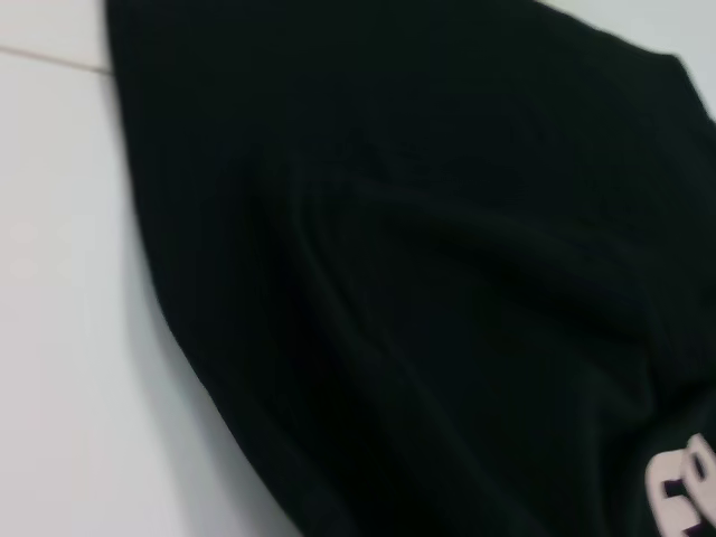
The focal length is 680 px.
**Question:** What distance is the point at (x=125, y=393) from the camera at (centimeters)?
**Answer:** 20.8

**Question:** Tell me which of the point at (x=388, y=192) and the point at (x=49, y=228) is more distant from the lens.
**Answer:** point at (x=388, y=192)

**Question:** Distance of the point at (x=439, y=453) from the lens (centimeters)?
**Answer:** 23.7

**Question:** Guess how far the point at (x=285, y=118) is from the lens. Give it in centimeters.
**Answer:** 32.0

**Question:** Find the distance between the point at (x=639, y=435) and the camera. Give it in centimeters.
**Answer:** 30.9

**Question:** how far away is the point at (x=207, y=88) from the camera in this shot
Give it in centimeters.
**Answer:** 30.3

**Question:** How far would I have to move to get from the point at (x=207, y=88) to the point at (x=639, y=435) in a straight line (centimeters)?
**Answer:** 24.7

